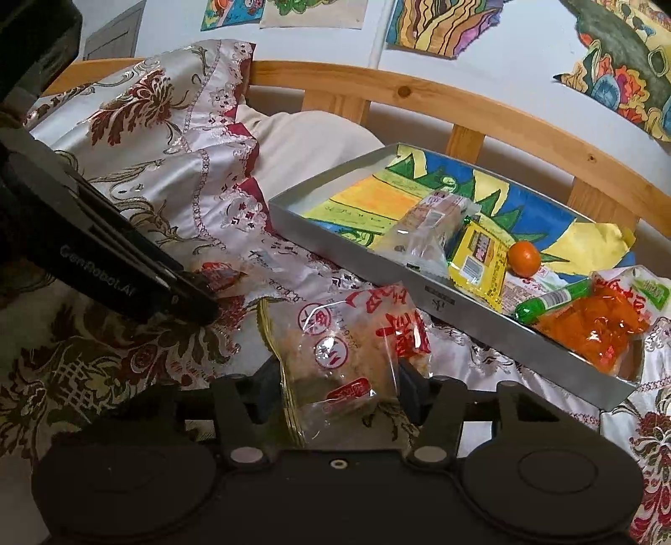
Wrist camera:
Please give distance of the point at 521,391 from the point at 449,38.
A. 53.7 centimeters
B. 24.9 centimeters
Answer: A
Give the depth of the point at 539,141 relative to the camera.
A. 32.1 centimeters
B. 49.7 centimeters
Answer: A
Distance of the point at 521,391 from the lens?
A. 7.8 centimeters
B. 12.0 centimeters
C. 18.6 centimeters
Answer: A
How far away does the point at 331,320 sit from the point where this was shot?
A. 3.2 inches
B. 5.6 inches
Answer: B
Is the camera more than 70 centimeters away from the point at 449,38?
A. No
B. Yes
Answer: A
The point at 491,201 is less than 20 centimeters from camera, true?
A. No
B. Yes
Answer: A
